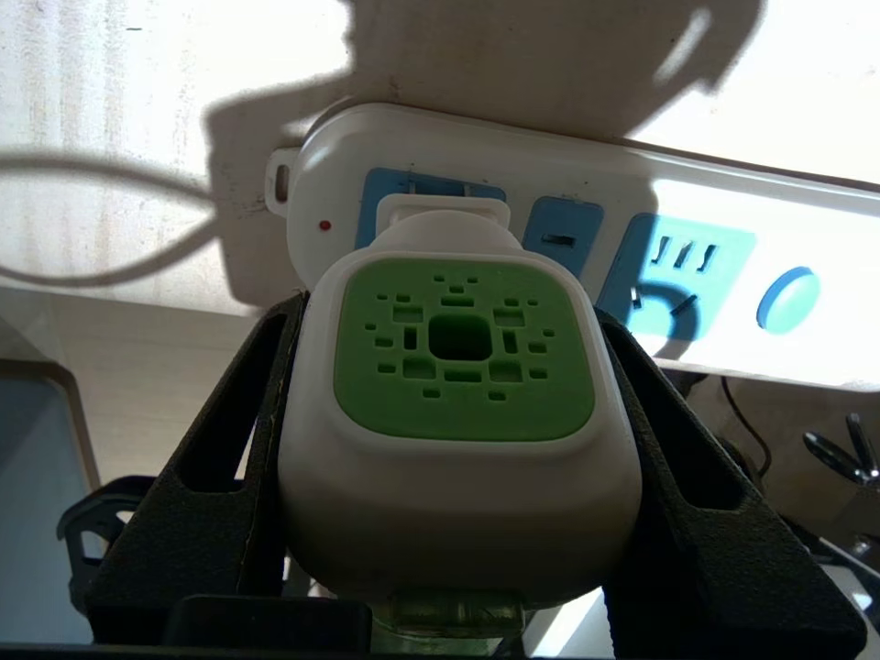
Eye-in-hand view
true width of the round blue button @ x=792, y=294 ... 0.020m
